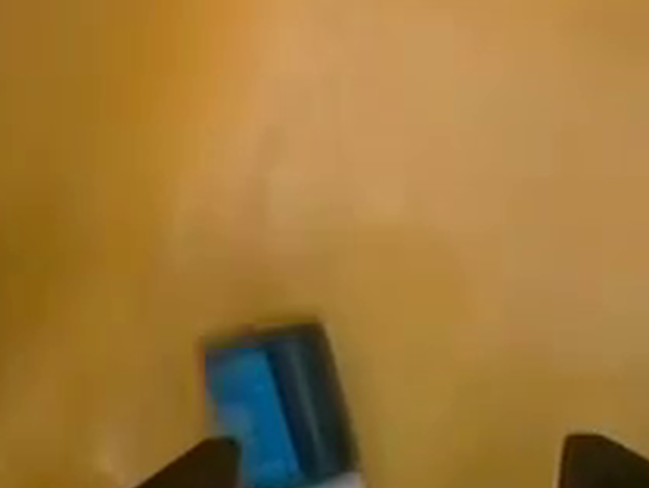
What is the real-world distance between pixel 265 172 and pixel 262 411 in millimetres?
37

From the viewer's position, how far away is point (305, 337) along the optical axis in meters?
0.143

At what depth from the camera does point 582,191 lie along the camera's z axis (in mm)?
153

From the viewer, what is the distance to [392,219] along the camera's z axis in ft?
0.502

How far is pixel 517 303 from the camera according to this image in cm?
15.3

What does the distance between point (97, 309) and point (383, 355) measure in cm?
4.3

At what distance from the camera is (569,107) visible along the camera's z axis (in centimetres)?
15.4

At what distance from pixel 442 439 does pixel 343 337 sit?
22 millimetres

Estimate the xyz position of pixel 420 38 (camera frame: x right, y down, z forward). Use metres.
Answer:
(0.015, -0.031, 0.154)

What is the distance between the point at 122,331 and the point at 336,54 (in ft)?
0.173

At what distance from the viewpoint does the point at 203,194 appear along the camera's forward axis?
0.153 metres

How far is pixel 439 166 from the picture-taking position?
153 mm

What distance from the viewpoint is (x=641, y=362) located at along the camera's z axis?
0.152 meters

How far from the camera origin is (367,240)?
6.02 inches

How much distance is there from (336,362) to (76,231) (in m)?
0.044

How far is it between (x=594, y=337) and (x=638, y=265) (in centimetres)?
1.3

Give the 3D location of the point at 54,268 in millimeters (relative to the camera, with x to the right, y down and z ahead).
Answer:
(-35, 3, 130)

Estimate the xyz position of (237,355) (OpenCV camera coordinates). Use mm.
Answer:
(-12, 16, 140)
